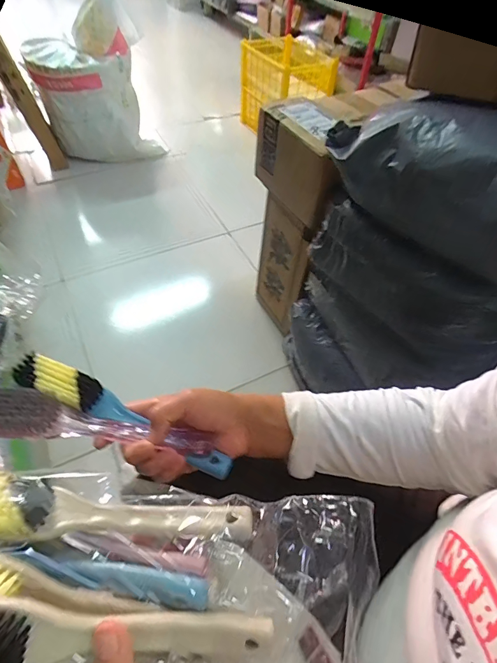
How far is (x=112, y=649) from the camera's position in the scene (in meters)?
0.202

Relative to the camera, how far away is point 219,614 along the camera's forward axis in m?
0.233

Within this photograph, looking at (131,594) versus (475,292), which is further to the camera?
(475,292)

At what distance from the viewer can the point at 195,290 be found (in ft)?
5.083

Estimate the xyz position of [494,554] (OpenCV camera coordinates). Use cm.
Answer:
(14.4, 13.1, 21.1)

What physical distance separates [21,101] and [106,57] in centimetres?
38.7

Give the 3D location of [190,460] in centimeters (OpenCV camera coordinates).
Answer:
(-5.6, 12.4, 34.7)

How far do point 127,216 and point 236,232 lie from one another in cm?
68.9

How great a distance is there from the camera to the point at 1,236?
1.340m

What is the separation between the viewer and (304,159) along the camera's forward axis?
2.176ft

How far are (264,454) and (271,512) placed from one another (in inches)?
3.68

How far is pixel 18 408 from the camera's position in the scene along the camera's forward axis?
0.316m

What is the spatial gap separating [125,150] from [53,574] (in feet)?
5.672

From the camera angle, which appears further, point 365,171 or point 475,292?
point 365,171

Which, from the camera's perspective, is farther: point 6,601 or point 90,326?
point 90,326

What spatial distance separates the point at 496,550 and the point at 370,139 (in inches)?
19.88

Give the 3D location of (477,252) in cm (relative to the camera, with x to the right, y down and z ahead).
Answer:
(28.0, -9.7, 44.1)

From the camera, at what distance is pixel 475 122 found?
16.61 inches

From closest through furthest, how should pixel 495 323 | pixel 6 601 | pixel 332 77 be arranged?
pixel 6 601
pixel 495 323
pixel 332 77

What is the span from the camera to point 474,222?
41.7 cm

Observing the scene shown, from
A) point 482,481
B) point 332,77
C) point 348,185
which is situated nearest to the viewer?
point 482,481

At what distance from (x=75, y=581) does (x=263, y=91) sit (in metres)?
2.144

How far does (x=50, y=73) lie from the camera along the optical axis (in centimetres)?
140.9
